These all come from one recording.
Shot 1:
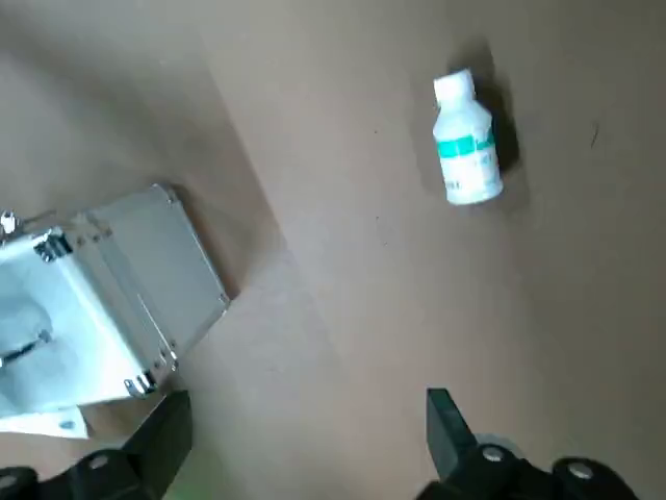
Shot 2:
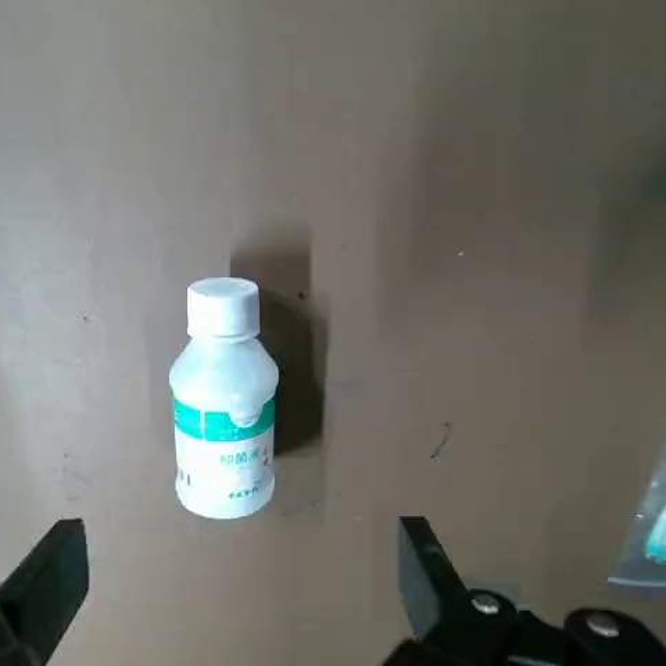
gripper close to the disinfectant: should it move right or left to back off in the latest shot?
right
